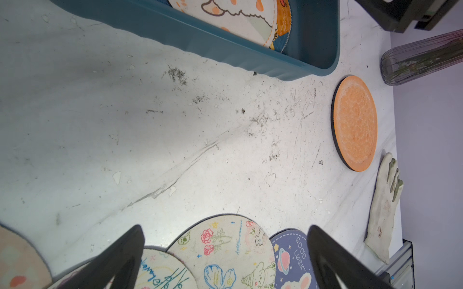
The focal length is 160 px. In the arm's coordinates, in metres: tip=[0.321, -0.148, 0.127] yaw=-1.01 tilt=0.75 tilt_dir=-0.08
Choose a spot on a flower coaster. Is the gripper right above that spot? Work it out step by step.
Flower coaster: at (226, 249)
Spot straight below the gripper: (183, 197)
Error right in the picture ~ 0.056 m
Error up in the picture ~ -0.068 m
Picture right, in the arm's axes = (cos(yaw), sin(yaw)) = (cos(-1.01), sin(-1.01)) = (0.532, -0.847)
Picture up, in the arm's axes = (-sin(yaw), cos(yaw)) = (0.847, 0.532)
Move = error right * picture right + error up * picture up = 0.056 * (0.532, -0.847) + (-0.068) * (0.847, 0.532) = (-0.028, -0.084) m
Target = tip + move = (0.321, -0.148) + (-0.028, -0.084) = (0.293, -0.232) m
Length of the move = sqrt((-0.028)**2 + (-0.084)**2) = 0.089 m
Lined up (within 0.02 m)? 0.089 >= 0.02, so no
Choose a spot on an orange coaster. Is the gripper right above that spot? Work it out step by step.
Orange coaster: at (356, 122)
Spot straight below the gripper: (183, 197)
Error right in the picture ~ 0.407 m
Error up in the picture ~ 0.127 m
Picture right, in the arm's axes = (cos(yaw), sin(yaw)) = (cos(-1.01), sin(-1.01)) = (0.532, -0.847)
Picture up, in the arm's axes = (-sin(yaw), cos(yaw)) = (0.847, 0.532)
Move = error right * picture right + error up * picture up = 0.407 * (0.532, -0.847) + 0.127 * (0.847, 0.532) = (0.324, -0.277) m
Target = tip + move = (0.321, -0.148) + (0.324, -0.277) = (0.645, -0.425) m
Length of the move = sqrt(0.324**2 + (-0.277)**2) = 0.426 m
Lined up (within 0.02 m)? 0.426 >= 0.02, so no
